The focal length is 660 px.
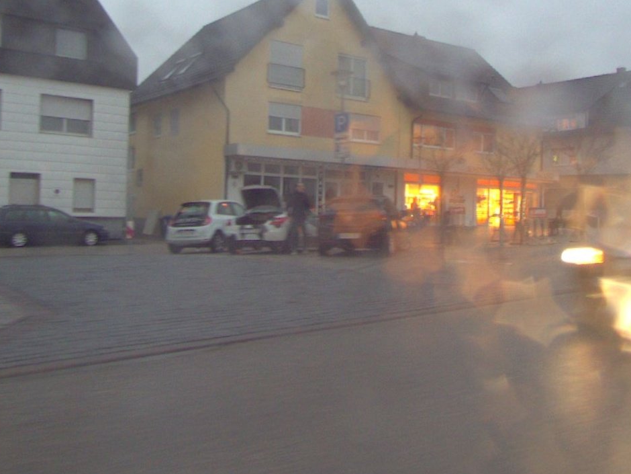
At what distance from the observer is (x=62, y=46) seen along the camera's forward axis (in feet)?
86.7

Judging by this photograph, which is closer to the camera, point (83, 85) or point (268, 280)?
point (268, 280)

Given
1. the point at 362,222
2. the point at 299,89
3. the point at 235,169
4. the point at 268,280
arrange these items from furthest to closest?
the point at 299,89, the point at 235,169, the point at 362,222, the point at 268,280

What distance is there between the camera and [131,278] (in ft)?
29.7

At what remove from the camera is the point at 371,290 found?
9.23 m

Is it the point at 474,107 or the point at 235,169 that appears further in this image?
the point at 474,107

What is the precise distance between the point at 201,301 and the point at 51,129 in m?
21.0

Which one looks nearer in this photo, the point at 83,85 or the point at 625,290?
the point at 625,290

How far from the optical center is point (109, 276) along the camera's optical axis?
29.7 ft

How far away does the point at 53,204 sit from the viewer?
23932mm

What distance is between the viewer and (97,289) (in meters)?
8.07

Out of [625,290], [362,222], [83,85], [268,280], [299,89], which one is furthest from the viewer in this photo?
[299,89]

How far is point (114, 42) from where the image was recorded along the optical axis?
27290 millimetres

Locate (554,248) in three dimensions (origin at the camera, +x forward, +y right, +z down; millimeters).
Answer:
(17638, 6115, 255)

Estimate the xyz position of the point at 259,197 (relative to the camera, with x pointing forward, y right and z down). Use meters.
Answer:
(17.45, -1.50, -1.01)

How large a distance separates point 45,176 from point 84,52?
5.27m

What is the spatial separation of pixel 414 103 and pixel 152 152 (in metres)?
14.5

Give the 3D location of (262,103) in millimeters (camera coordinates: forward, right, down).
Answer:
(30611, -2535, -6034)

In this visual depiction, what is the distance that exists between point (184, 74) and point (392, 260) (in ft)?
71.4

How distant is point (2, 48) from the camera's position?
24302mm

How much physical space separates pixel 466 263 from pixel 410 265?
1348mm

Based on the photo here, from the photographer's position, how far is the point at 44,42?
1005 inches

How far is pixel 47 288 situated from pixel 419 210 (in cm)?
3027
